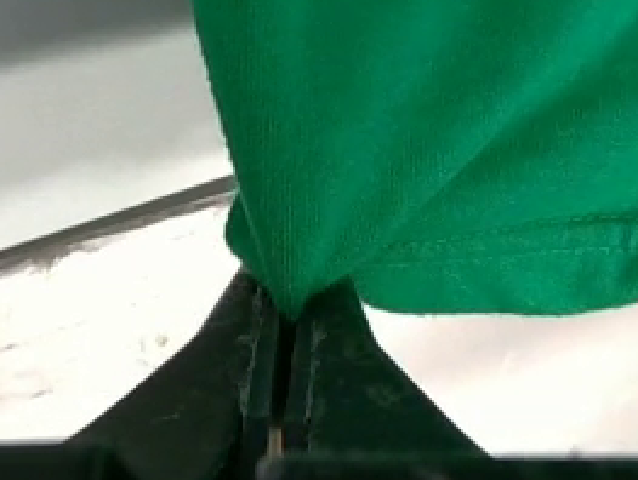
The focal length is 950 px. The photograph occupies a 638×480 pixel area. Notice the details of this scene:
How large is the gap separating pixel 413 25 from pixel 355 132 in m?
0.021

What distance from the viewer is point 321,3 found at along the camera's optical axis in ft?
0.444

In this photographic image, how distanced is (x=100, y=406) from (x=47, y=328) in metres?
0.042

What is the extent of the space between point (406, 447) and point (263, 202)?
0.169 feet

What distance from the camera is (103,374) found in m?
0.242

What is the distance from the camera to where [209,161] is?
0.685 ft

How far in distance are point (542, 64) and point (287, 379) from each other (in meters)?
0.083

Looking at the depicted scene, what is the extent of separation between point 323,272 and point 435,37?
1.70 inches

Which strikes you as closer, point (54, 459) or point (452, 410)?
point (54, 459)

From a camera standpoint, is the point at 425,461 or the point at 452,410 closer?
the point at 425,461

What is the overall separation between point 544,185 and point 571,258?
0.065 feet

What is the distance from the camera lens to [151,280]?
0.739ft

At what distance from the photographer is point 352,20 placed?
138 mm

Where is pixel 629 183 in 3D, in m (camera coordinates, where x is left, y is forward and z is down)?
(-0.057, 0.173, -0.011)

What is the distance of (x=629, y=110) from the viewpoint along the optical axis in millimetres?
167

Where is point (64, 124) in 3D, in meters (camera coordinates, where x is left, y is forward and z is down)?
(0.048, 0.179, -0.022)

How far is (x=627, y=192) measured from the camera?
0.569ft

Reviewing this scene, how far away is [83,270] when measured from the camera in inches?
8.28

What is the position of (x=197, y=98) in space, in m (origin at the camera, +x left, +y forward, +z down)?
(0.025, 0.193, -0.029)

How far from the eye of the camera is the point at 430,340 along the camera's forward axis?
348 millimetres
